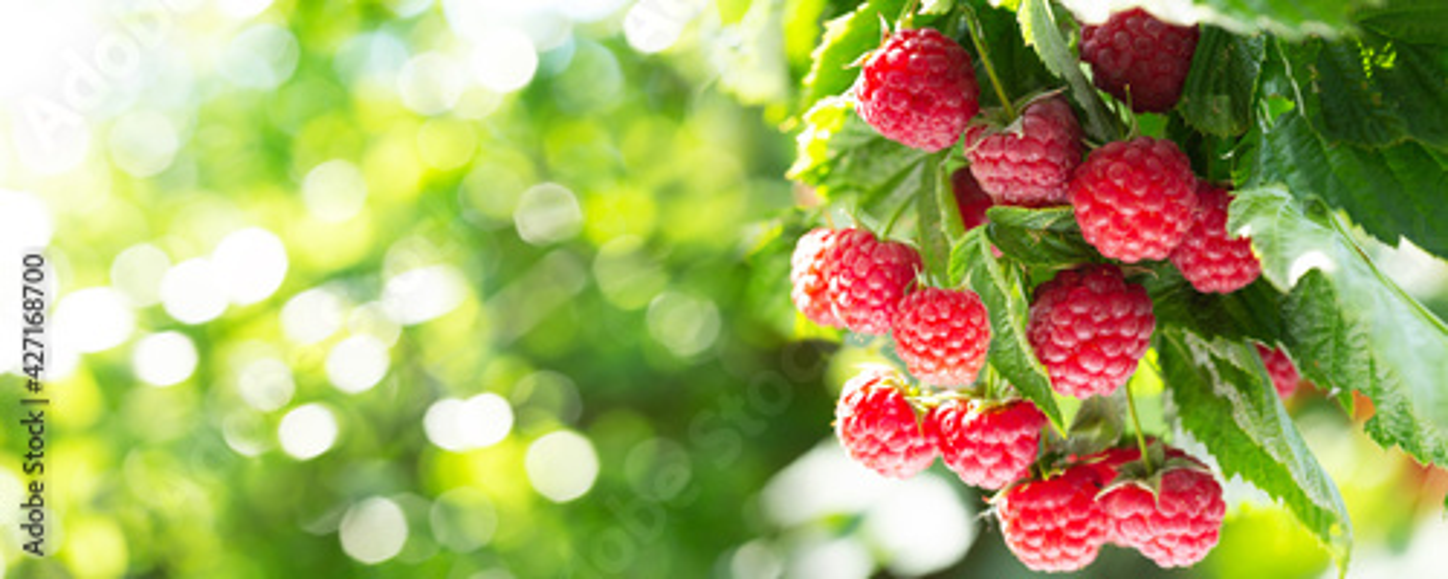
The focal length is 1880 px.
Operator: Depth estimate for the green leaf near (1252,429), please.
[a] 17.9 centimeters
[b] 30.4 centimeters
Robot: b
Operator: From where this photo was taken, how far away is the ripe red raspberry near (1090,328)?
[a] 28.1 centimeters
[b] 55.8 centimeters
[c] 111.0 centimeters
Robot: a
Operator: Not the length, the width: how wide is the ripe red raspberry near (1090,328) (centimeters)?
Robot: 2.1 centimeters
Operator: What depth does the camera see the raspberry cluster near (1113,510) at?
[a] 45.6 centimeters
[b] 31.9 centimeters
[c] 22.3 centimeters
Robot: b
